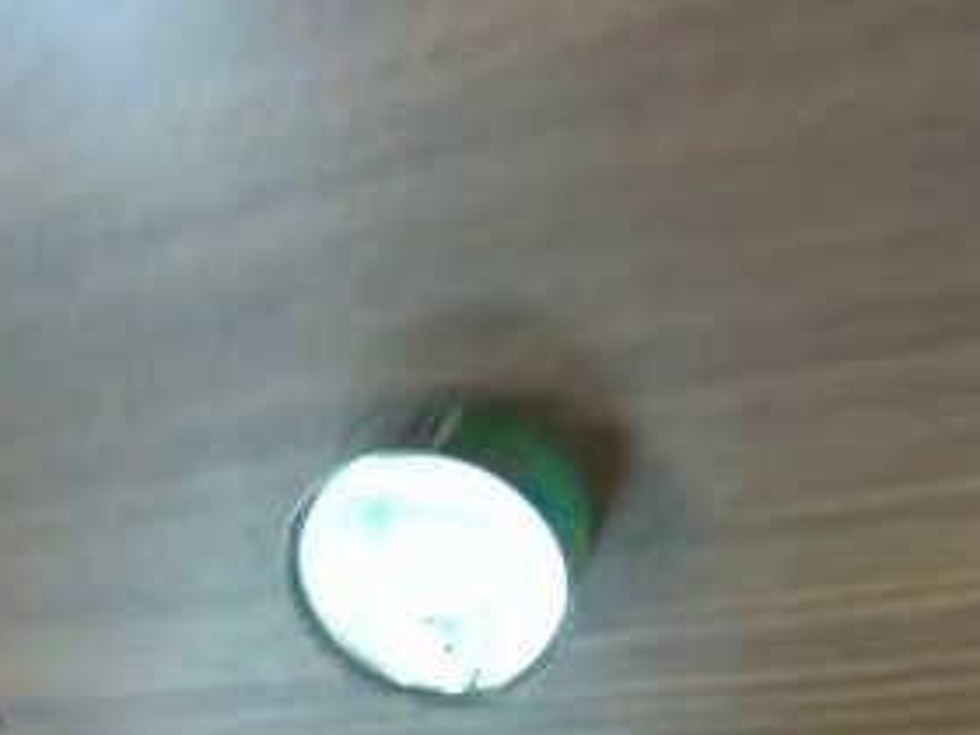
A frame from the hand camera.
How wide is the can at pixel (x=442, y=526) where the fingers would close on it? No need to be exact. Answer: 0.08 meters
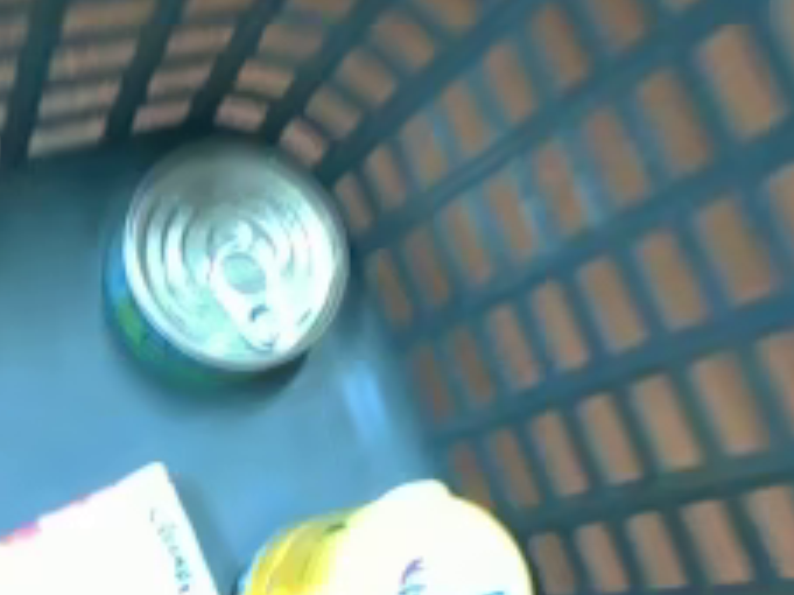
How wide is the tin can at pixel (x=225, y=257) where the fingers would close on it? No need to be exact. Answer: 0.08 meters
